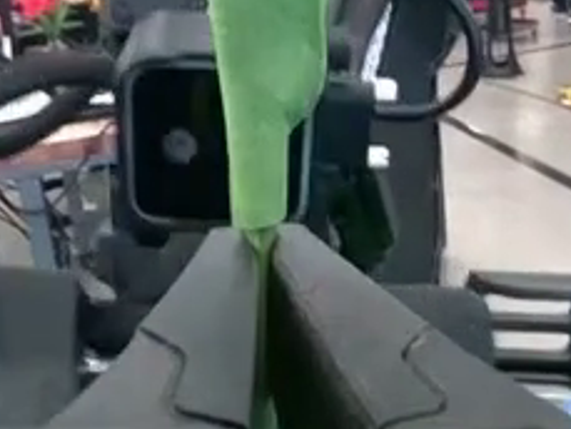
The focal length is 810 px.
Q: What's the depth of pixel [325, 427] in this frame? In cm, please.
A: 7.7 centimetres from the camera.
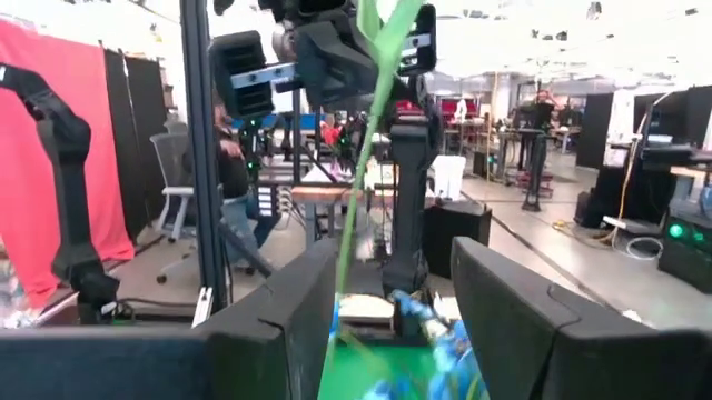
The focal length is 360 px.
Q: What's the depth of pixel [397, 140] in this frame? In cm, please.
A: 60.6 centimetres from the camera.
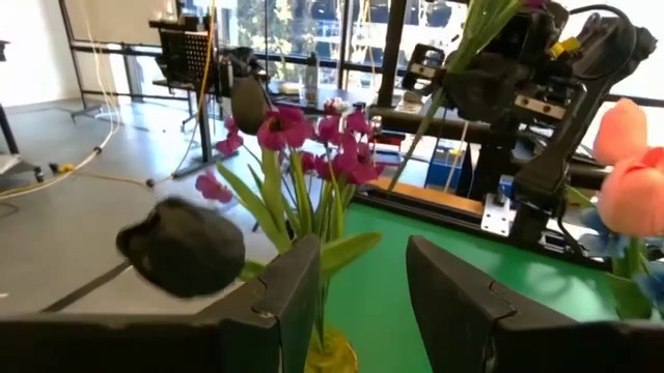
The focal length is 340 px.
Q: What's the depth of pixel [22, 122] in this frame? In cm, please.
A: 380.7 centimetres from the camera.
